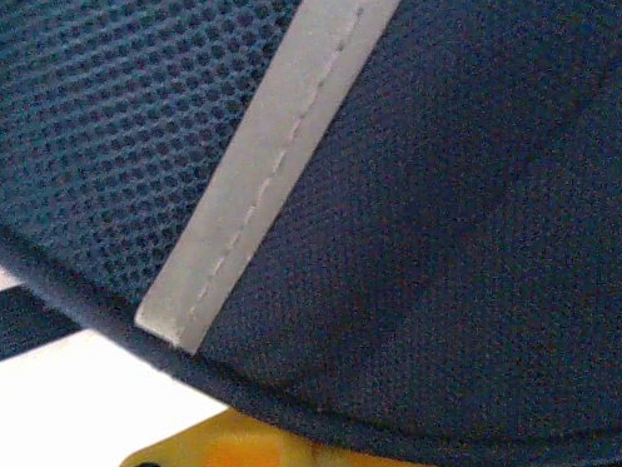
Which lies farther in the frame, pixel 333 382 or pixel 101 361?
pixel 101 361

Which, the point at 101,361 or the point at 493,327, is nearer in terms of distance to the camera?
the point at 493,327

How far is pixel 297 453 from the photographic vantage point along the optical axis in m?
0.07

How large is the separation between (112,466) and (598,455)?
18.7 centimetres

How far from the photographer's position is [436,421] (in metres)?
0.07

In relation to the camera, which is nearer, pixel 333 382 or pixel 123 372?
pixel 333 382

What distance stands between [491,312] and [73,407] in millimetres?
185

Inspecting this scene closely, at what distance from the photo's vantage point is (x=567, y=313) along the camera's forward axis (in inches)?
2.88

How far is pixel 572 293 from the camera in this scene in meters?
0.07

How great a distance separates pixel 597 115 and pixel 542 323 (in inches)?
1.23

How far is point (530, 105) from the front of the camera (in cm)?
6.9

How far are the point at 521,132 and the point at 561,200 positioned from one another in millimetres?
12

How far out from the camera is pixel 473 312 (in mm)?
77

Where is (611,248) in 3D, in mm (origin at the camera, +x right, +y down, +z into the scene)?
(44, 2, 71)

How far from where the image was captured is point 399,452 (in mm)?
69

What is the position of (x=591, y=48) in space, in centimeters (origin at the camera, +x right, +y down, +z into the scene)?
(3.8, -2.5, 6.6)

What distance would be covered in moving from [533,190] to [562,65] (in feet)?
0.06

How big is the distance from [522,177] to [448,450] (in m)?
0.04

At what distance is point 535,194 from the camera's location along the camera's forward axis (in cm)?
7.2

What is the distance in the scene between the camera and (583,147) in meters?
0.07

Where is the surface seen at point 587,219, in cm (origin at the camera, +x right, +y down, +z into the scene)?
(4.0, -0.2, 7.1)
